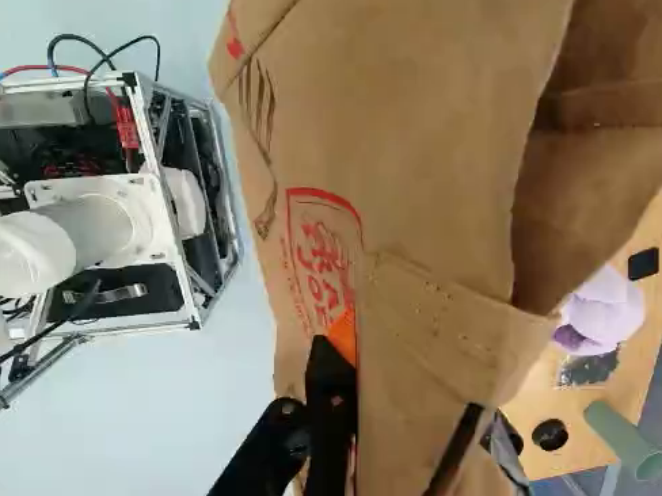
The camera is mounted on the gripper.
Who is nearer to the camera, point column 41, row 441 or point column 578, row 357?
=> Point column 578, row 357, I think.
Point column 76, row 7 further away than point column 224, row 353? Yes or no?
=> No.
So which is further, point column 307, row 428 or point column 187, row 380?
=> Point column 187, row 380 is further away.
What's the distance to point column 250, row 325 from the camera position? [metres] No need to be exact.
=> Somewhere near 1.4m.
distance point column 187, row 380 and point column 76, row 7
[metres] No need to be exact.
=> Roughly 1.4m in a straight line.
Give the 3D distance separating point column 224, row 353 and point column 307, row 428. [metres] No need to be exact.
=> Just about 1.5m.
